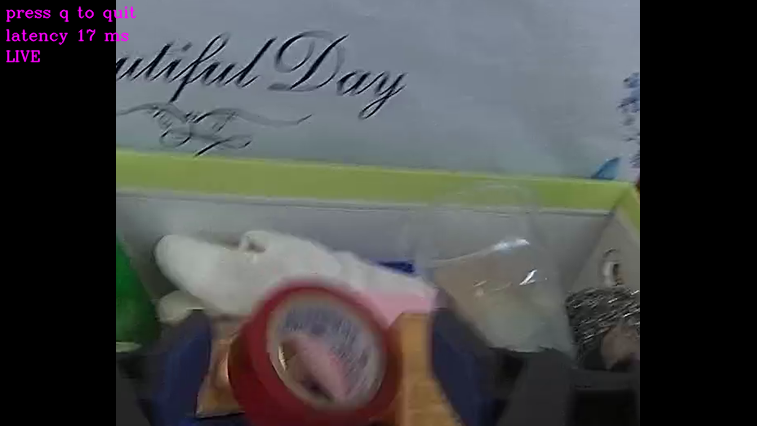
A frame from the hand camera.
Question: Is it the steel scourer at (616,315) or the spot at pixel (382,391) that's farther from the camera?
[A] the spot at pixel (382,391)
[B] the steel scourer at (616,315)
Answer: [B] the steel scourer at (616,315)

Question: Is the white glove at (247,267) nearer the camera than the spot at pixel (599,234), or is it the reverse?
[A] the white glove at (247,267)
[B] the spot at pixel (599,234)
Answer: [A] the white glove at (247,267)

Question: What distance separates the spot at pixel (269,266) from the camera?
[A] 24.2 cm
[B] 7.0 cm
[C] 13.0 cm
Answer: [A] 24.2 cm

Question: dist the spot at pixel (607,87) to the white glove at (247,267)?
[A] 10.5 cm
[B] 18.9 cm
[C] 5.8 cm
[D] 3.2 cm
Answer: [B] 18.9 cm

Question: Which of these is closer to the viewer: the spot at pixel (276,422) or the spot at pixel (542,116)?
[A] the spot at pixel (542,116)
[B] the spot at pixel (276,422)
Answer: [B] the spot at pixel (276,422)

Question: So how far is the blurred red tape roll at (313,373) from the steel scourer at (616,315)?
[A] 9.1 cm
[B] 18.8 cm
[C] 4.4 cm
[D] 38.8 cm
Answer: [B] 18.8 cm

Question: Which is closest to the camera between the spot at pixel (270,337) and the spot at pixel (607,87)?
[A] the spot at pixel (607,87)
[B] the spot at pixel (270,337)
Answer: [B] the spot at pixel (270,337)

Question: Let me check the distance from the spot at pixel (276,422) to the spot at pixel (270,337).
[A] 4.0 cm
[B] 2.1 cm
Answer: [B] 2.1 cm

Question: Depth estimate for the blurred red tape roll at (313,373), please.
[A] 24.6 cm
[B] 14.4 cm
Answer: [B] 14.4 cm

